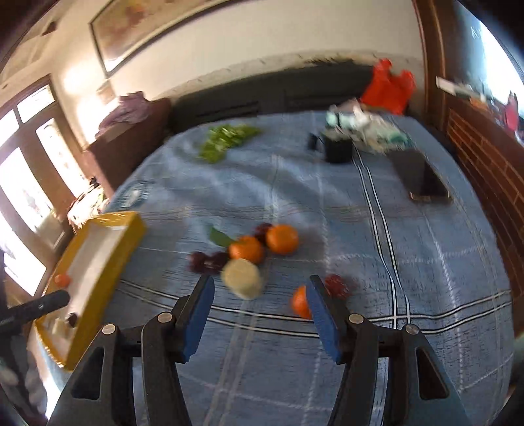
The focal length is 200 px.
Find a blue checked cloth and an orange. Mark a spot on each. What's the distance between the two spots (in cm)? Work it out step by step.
Blue checked cloth: pixel (426, 265), depth ~ 16.7 cm
Orange: pixel (281, 237), depth ~ 22.3 cm
Gap across the image ~ 17.0 cm
Depth gap = 22.3 - 16.7 = 5.6 cm
Total distance = sqrt(gap across the image**2 + depth gap**2) = sqrt(17.0**2 + 5.6**2) = 17.9 cm
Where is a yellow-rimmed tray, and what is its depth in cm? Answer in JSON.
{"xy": [95, 258], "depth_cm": 32.5}
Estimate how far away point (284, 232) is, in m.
0.225
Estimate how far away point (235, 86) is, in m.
1.243
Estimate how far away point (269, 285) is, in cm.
21.5
